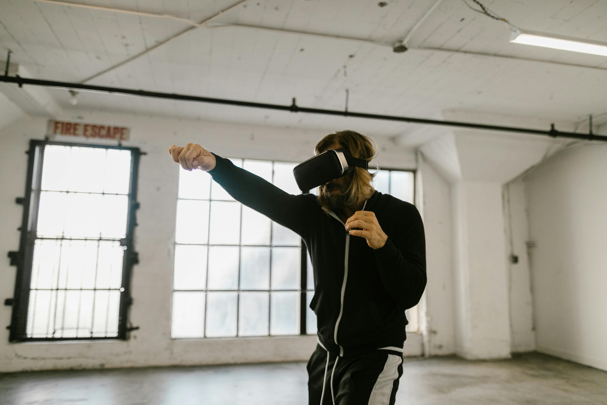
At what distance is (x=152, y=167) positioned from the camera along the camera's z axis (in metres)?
4.56

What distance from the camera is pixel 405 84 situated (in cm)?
371

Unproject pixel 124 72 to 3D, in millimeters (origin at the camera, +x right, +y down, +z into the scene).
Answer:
(-1691, -1230, 3523)

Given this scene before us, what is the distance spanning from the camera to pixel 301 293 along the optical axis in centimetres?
490

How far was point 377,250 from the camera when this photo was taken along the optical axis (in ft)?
3.69

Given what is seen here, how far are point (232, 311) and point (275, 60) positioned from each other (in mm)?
3027

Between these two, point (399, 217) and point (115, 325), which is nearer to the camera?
point (399, 217)

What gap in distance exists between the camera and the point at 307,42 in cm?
298

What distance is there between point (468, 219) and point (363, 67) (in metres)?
2.80

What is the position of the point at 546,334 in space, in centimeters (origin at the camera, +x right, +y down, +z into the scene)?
(344, 186, 528)

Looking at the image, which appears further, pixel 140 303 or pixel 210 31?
pixel 140 303

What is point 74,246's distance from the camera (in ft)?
14.0

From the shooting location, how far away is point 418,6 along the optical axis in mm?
2527

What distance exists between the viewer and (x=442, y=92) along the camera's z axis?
12.7 feet

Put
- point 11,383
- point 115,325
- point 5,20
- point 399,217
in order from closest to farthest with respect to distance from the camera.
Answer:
point 399,217 → point 5,20 → point 11,383 → point 115,325

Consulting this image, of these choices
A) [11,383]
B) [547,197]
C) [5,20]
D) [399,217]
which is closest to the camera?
[399,217]

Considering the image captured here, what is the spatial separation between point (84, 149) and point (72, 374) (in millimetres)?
2497

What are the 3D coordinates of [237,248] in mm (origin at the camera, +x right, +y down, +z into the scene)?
(-846, 586, 4770)

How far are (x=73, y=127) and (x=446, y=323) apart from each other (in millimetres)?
5381

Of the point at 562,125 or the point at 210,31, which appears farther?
the point at 562,125

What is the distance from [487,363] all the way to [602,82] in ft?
11.2

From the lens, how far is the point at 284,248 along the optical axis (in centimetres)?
494

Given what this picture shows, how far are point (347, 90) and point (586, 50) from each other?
1.97 metres
